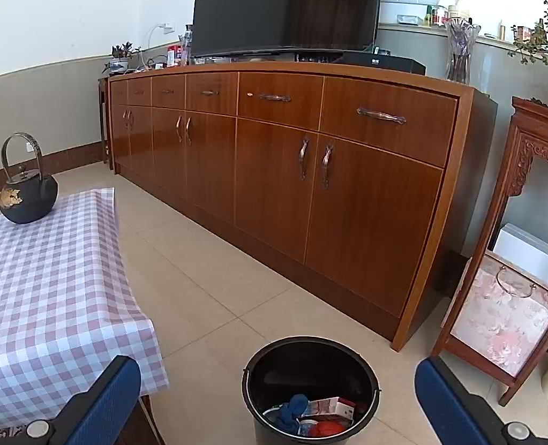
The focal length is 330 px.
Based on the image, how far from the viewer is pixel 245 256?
1.345m

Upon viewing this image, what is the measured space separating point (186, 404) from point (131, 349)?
46.9 cm

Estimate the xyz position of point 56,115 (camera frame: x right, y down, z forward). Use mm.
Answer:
(-1829, -971, 2253)

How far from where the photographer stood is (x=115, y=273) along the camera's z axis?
454 millimetres

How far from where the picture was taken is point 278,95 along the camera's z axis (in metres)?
1.002

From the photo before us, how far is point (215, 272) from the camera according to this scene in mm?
1234

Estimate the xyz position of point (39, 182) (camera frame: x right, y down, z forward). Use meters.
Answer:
(-0.482, -0.098, 0.552)

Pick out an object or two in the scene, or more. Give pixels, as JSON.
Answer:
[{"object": "bucket", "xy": [309, 435]}]

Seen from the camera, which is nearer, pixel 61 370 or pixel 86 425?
pixel 86 425

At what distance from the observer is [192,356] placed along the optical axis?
85.0 cm

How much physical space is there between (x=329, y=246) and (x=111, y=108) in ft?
6.544

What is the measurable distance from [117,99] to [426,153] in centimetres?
206.8

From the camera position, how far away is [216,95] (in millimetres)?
1219

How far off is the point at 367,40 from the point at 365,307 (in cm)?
90.6

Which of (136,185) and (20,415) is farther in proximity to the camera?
(136,185)

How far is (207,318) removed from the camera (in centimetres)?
99.7

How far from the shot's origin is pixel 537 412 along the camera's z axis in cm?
62.6

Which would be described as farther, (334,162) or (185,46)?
(185,46)
